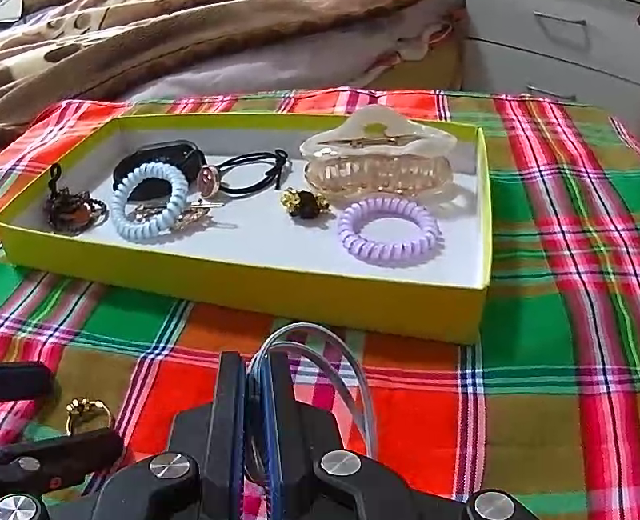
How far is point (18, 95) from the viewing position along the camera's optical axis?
0.528 m

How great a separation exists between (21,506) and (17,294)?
22.9 cm

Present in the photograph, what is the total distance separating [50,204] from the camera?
11.05 inches

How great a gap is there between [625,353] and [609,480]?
2.53 inches

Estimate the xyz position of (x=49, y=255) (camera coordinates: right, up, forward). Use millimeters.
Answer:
(-151, 2, 248)

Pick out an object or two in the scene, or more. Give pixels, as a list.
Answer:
- pale bracelet (331, 355)

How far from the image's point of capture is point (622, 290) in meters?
0.219

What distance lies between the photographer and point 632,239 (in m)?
0.245

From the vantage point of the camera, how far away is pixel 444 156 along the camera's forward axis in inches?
11.05

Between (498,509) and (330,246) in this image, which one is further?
(330,246)

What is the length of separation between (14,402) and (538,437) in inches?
8.95

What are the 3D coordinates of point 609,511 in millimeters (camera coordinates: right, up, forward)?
(110, -91, 141)

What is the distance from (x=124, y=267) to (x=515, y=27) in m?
0.829

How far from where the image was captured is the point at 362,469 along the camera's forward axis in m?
0.080

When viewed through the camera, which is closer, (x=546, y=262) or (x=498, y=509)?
(x=498, y=509)

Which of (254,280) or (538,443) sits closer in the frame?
(538,443)

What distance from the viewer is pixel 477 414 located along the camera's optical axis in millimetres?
180

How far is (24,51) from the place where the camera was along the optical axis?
87.6 centimetres
